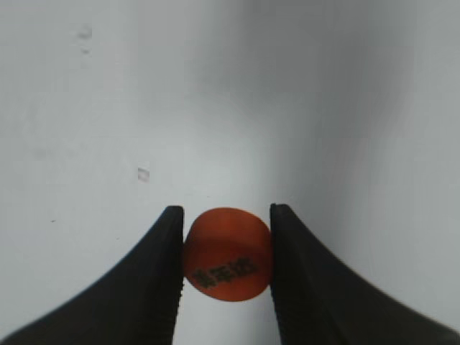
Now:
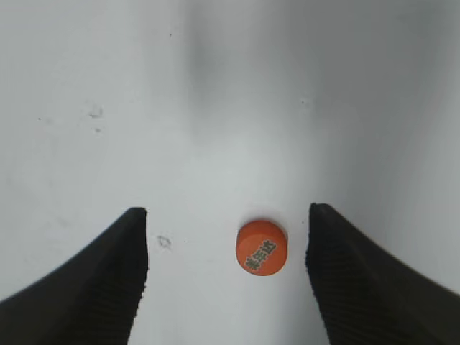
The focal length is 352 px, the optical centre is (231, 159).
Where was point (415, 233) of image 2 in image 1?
[390, 162]
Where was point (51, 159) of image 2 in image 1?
[28, 79]
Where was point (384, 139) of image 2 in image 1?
[365, 64]
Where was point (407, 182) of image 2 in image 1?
[385, 109]
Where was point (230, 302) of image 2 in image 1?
hidden
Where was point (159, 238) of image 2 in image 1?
[139, 170]
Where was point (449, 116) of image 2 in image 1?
[424, 42]
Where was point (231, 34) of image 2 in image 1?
out of view
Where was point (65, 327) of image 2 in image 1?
on the gripper
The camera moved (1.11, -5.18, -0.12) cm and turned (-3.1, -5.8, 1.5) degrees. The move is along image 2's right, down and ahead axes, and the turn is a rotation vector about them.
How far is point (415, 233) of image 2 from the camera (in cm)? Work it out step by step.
In image 1: (390, 162)
Lens distortion: small
Without the rotation = (390, 162) rotated by (3.1, 5.8, -1.5) degrees = (435, 138)
Parallax in y = 138 - 233 = -95 px
Pixels from centre = 138 - 159 = -21 px
Depth = (focal length * move down - pixels from centre * move ahead) / parallax = (352 * (-5.18) - (-21) * (-0.12)) / (-95) = (-1823.36 - 2.52) / (-95) = -1825.88 / (-95) = 19.2 cm
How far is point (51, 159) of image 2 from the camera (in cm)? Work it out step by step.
In image 1: (28, 79)
Lens distortion: small
Without the rotation = (28, 79) rotated by (3.1, 5.8, -1.5) degrees = (69, 68)
Parallax in y = 68 - 159 = -91 px
Pixels from centre = 68 - 159 = -91 px
Depth = (focal length * move down - pixels from centre * move ahead) / parallax = (352 * (-5.18) - (-91) * (-0.12)) / (-91) = (-1823.36 - 10.92) / (-91) = -1834.28 / (-91) = 20.2 cm
